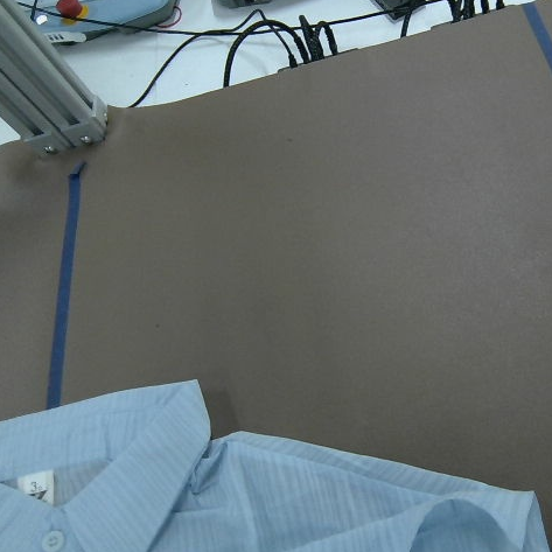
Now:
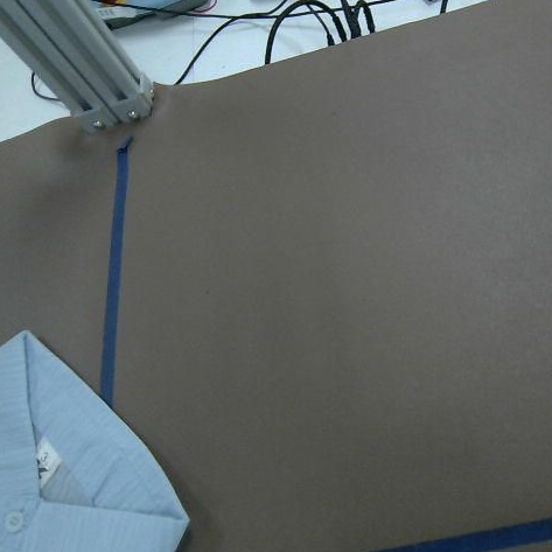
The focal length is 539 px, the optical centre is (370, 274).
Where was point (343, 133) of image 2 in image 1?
[299, 160]
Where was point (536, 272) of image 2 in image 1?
[487, 306]
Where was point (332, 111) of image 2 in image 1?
[288, 137]
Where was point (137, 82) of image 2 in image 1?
[89, 106]
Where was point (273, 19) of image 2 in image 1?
[236, 36]
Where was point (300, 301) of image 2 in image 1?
[251, 335]
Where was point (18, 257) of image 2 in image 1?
out of view
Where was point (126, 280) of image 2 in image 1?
[75, 312]
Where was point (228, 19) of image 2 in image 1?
[191, 35]
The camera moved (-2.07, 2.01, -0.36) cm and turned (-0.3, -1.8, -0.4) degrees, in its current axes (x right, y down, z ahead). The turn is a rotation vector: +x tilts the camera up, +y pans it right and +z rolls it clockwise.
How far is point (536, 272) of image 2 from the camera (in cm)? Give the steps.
Match in image 1: (487, 306)
Lens distortion: small
Corrected for the turn = (487, 306) rotated by (0.3, 1.8, 0.4) degrees = (505, 304)
Shift in y = 304 - 272 = 32 px
Pixels from centre = 304 - 274 = 30 px
Depth = (focal length · move down - pixels from centre · move ahead) / shift = (539 · 2.01 - 30 · (-0.36)) / 32 = (1083.39 - (-10.8)) / 32 = 1094.19 / 32 = 34.2 cm
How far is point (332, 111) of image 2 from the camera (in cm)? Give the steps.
Match in image 1: (288, 137)
Lens distortion: small
Corrected for the turn = (288, 137) rotated by (0.3, 1.8, 0.4) degrees = (306, 134)
Shift in x = 306 - 332 = -26 px
Pixels from centre = 306 - 370 = -64 px
Depth = (focal length · move right - pixels from centre · move ahead) / shift = (539 · (-2.07) - (-64) · (-0.36)) / (-26) = (-1115.73 - 23.04) / (-26) = -1138.77 / (-26) = 43.8 cm
